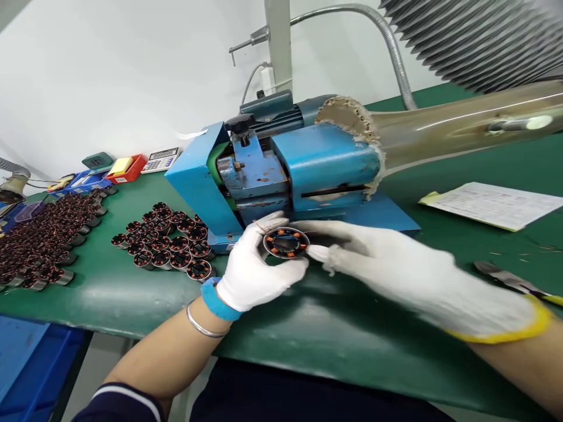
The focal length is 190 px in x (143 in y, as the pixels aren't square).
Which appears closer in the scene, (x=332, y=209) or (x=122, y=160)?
(x=332, y=209)

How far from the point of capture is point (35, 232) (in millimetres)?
371

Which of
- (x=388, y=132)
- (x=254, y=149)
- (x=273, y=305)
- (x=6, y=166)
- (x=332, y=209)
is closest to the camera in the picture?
(x=388, y=132)

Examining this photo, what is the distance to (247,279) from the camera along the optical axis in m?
0.210

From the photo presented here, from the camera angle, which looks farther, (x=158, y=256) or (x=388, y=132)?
(x=158, y=256)

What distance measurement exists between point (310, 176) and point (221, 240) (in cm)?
18.6

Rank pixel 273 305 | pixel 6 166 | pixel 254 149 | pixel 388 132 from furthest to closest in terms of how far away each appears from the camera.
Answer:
pixel 6 166 → pixel 273 305 → pixel 254 149 → pixel 388 132

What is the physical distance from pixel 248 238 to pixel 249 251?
0.020 metres

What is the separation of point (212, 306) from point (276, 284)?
8.2 cm

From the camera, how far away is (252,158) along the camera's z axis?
27.5 centimetres

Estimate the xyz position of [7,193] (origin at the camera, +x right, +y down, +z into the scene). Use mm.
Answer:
(-1199, -113, 401)

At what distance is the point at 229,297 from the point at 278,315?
8.54 inches

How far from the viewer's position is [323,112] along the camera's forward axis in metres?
0.311

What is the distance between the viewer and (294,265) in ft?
0.726

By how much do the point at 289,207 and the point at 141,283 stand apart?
1.127 ft

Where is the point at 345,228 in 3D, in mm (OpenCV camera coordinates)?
(57, 23, 242)

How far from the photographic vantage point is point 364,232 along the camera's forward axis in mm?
235

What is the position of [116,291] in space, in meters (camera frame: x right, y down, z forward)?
(-0.319, 0.231, 0.285)

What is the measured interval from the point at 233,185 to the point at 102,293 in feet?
1.376

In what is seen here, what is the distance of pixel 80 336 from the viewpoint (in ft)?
0.998

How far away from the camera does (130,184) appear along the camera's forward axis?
61.6 centimetres

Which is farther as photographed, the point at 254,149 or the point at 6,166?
the point at 6,166

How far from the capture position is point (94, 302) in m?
0.265
